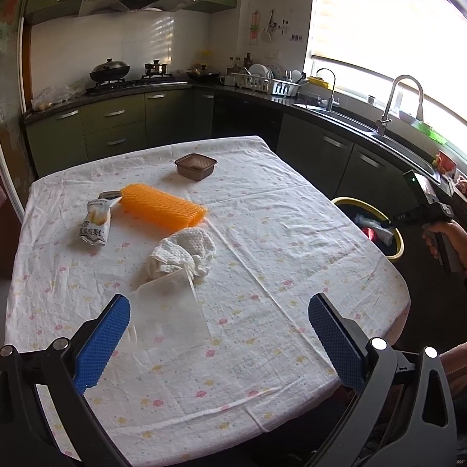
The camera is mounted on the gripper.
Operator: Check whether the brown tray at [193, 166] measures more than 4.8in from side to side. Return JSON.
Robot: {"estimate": false}
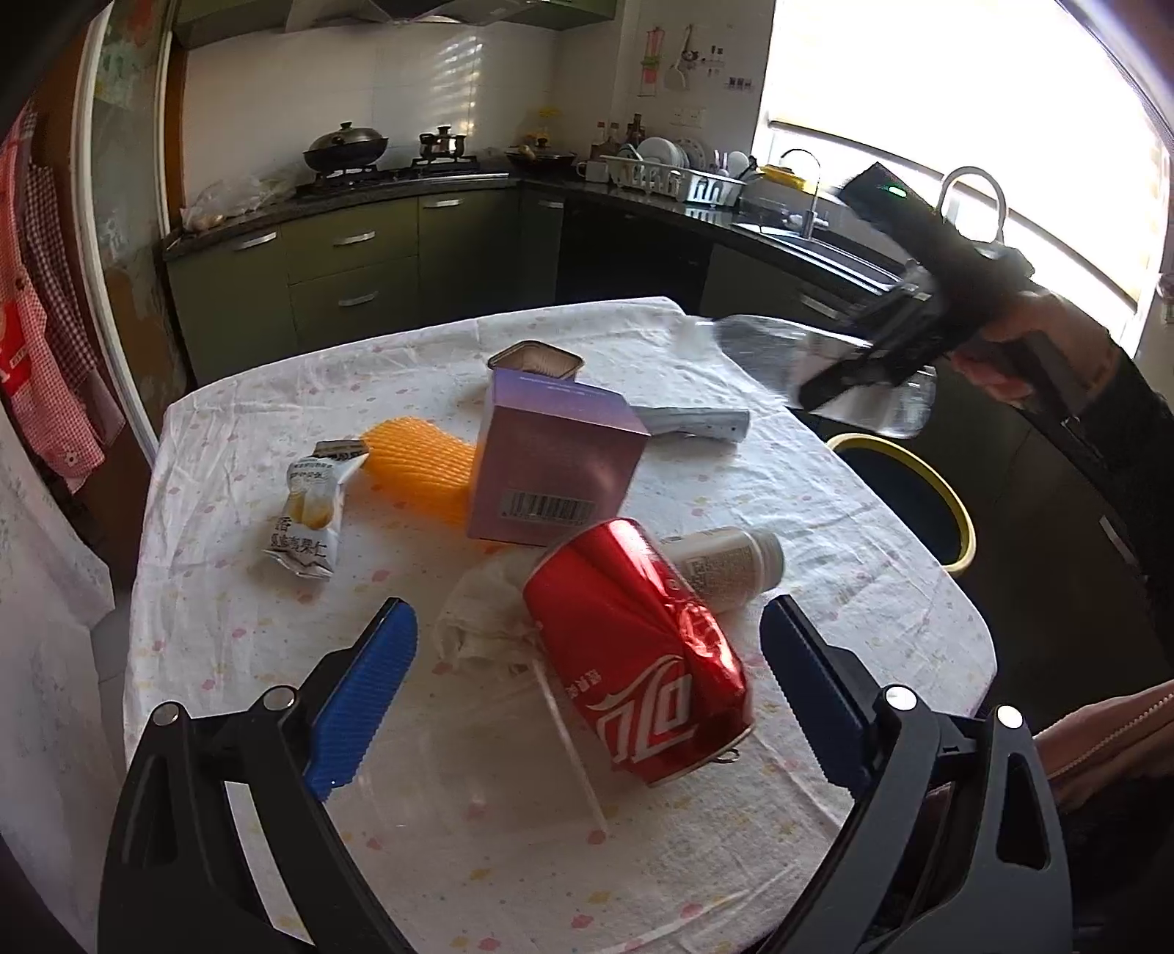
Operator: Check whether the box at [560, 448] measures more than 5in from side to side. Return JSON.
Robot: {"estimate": false}
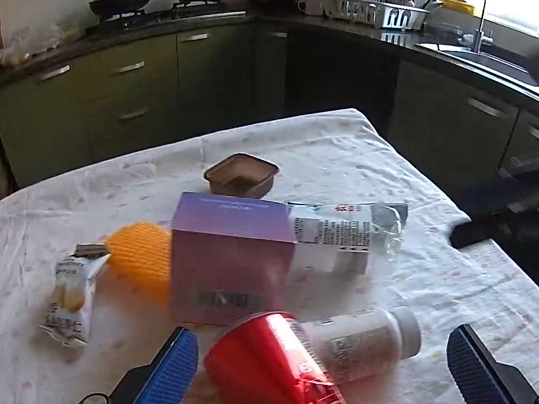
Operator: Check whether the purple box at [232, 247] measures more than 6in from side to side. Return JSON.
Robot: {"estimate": false}
